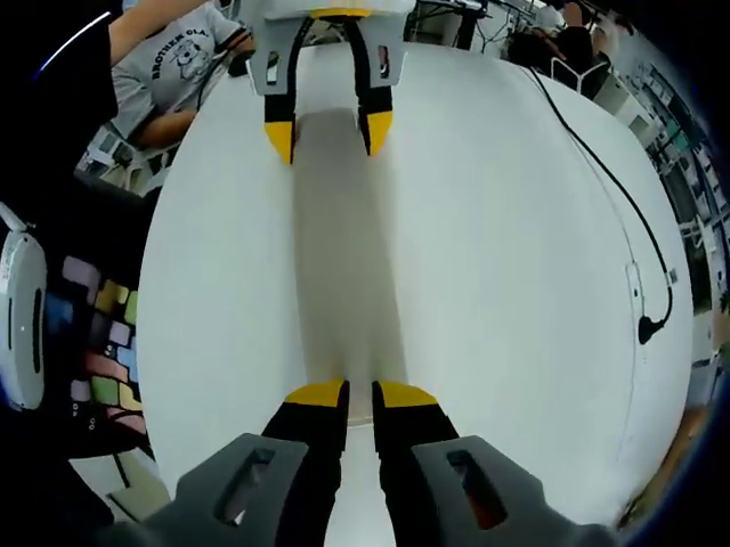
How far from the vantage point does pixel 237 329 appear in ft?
0.511

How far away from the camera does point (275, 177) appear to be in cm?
19.0

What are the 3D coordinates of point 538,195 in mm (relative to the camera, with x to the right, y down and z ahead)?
(175, -77, 182)

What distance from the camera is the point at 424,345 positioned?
5.95 inches

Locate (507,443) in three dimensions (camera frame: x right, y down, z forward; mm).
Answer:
(113, 134, 127)

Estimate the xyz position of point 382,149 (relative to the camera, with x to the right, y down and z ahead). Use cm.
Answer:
(1.8, -11.1, 19.5)

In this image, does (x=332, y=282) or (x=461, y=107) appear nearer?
(x=332, y=282)

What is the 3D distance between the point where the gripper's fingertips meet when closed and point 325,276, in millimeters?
63

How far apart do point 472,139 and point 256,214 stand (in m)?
0.220

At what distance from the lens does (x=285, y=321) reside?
0.516ft

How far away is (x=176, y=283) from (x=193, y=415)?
0.117 meters

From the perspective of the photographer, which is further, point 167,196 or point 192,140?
point 192,140

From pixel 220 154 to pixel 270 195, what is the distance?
10.1 centimetres

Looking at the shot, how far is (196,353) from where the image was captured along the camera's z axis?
0.151m

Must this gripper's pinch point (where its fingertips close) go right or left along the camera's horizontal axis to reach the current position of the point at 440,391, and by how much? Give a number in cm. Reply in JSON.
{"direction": "right", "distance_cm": 4.2}

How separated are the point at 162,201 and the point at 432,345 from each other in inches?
12.07

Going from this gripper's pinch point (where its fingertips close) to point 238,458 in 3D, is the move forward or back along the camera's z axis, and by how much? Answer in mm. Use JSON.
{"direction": "back", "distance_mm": 84}

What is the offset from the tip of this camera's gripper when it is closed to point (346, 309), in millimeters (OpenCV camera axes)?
(-20, -35, 2)

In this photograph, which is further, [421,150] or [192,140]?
[192,140]

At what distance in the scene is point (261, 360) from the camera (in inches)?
5.91

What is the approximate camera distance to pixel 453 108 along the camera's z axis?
215 millimetres

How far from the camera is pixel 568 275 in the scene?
160mm

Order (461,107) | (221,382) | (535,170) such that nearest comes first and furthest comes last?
(221,382) < (535,170) < (461,107)

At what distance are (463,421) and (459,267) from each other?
0.371ft

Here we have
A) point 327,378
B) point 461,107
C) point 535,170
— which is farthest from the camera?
point 461,107

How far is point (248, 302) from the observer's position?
0.161 m

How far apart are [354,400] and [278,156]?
209mm
